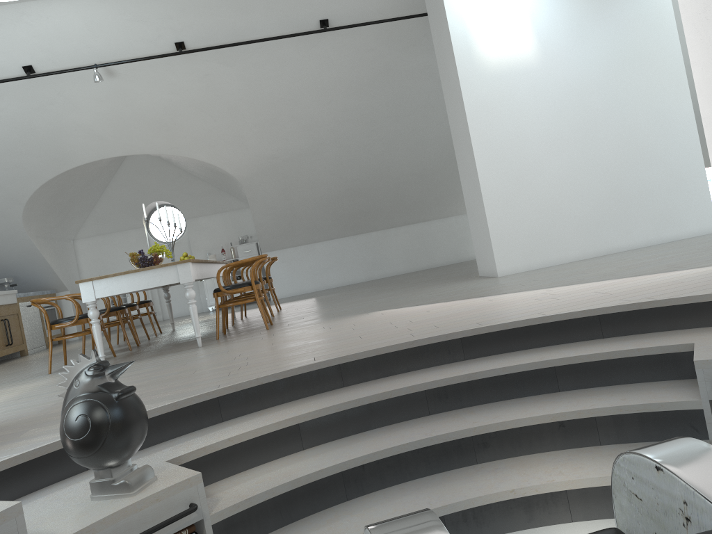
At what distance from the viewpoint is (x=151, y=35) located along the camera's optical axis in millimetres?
7755

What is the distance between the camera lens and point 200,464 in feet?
9.17

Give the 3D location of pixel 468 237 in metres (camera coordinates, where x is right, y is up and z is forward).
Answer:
(2.21, 0.22, 12.04)

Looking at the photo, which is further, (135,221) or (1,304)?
(135,221)

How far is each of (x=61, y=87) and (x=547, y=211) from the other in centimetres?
633

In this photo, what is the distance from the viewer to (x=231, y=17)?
25.6 feet

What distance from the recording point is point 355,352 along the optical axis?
3565mm

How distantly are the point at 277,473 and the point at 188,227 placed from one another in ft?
32.8

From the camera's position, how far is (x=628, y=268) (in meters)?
5.17

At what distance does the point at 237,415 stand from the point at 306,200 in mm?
7693

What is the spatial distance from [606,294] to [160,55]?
6300 mm

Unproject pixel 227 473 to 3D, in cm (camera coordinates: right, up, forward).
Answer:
(-60, -105, 286)

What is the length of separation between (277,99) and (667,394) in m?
7.21

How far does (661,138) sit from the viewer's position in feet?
23.2

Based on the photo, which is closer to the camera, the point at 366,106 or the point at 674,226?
the point at 674,226

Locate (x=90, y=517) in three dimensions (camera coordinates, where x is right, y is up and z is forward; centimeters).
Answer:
(-93, -95, 217)

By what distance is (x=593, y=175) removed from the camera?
22.9ft

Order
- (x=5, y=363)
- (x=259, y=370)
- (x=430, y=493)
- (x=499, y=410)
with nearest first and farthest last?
(x=430, y=493) → (x=499, y=410) → (x=259, y=370) → (x=5, y=363)

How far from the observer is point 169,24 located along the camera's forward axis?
770 cm

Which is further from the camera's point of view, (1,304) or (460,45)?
(1,304)

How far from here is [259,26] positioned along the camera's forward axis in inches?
314

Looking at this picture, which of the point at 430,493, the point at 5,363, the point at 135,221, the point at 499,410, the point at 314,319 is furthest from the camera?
the point at 135,221

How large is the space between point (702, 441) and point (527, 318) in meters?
2.13
